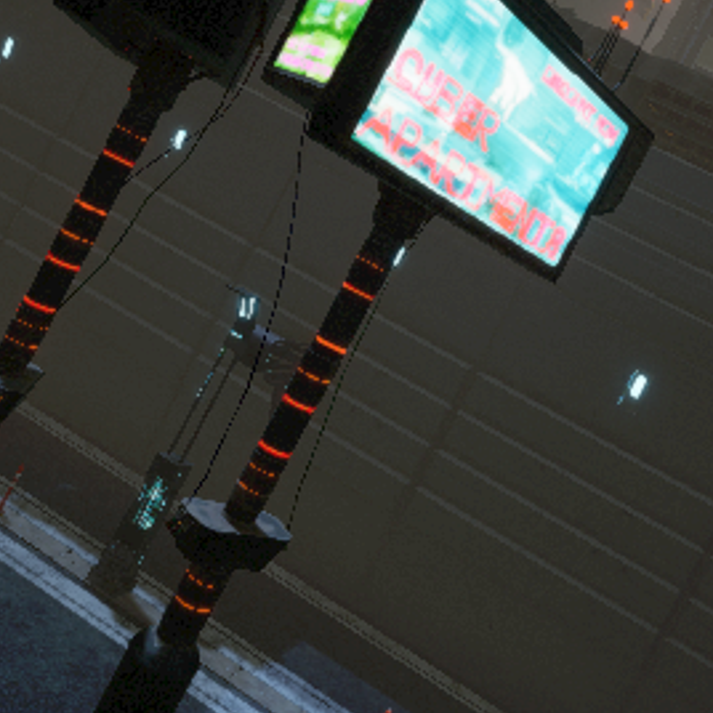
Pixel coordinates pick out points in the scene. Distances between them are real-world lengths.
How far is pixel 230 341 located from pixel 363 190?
242 inches

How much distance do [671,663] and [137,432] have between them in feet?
42.6

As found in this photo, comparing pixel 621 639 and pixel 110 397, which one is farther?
pixel 110 397

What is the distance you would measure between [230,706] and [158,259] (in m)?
10.7

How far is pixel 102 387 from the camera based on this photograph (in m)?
21.6

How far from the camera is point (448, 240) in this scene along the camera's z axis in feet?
61.5

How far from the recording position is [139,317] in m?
21.2

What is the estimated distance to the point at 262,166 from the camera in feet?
66.7

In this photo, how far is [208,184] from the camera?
20.8 metres

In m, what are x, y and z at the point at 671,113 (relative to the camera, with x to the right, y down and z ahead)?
(6.96, -5.38, 17.58)

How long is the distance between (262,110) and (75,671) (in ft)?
41.0

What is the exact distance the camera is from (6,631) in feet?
43.9

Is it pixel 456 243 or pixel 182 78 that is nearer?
pixel 182 78

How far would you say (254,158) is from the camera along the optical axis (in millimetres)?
20411

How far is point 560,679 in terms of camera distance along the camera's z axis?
57.8ft

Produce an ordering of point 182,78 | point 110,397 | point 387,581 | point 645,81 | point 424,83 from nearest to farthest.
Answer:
1. point 424,83
2. point 182,78
3. point 645,81
4. point 387,581
5. point 110,397

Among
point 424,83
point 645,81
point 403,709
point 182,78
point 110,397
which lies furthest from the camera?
point 110,397

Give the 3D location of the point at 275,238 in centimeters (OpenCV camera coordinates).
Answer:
(-174, -280, 2016)

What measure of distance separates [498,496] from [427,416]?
7.53ft

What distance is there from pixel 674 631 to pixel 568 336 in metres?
6.34

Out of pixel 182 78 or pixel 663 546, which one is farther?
pixel 663 546

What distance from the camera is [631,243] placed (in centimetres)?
1713

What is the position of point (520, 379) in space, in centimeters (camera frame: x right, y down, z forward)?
(361, 45, 1808)
